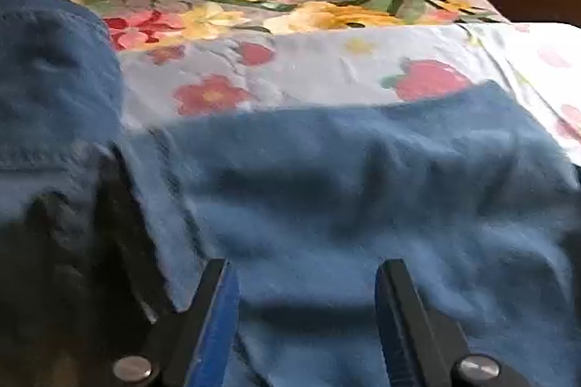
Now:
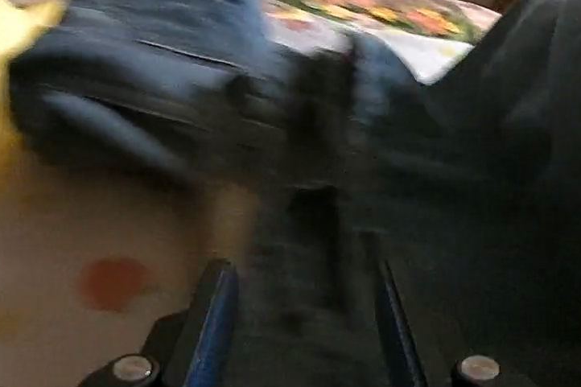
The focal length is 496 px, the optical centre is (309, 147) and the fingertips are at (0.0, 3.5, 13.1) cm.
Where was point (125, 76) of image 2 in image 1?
out of view
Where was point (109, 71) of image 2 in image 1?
out of view
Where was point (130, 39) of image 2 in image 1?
out of view
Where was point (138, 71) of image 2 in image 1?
out of view
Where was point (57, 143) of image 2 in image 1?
out of view
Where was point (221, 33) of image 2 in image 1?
[44, 120]
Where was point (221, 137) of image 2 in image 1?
[38, 292]
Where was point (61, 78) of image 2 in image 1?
out of view
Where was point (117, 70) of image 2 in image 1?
out of view
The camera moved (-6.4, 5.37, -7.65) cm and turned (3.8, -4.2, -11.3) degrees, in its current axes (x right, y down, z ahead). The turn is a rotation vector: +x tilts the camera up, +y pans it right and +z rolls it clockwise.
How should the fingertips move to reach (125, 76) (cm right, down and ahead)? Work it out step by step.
In image 1: out of view, so can't triangulate
Depth ≈ 23.8 cm
Right of the camera ≈ -9.3 cm
Down from the camera ≈ -3.6 cm
From the fingertips = (right, down, depth) - fingertips = (-9.3, -3.6, 23.8) - (0.0, 3.5, 13.1) = (-9.3, -7.1, 10.7) cm
Is that point where the fingertips would close? no
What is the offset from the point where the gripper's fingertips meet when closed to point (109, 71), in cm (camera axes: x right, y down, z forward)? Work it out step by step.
In image 1: out of view, so can't triangulate
Depth ≈ 23.4 cm
Right of the camera ≈ -10.1 cm
Down from the camera ≈ -3.8 cm
From the fingertips = (right, down, depth) - fingertips = (-10.1, -3.8, 23.4) - (0.0, 3.5, 13.1) = (-10.1, -7.3, 10.3) cm
Is that point where the fingertips would close? no
